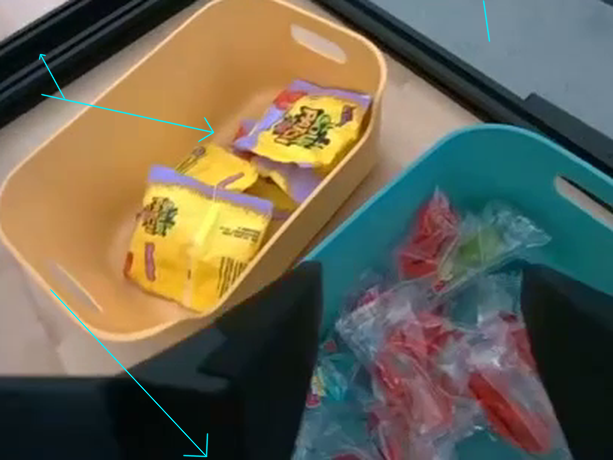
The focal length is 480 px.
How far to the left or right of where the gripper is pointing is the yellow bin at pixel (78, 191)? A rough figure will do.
192 millimeters left
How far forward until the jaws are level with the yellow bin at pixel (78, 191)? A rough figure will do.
176 millimeters
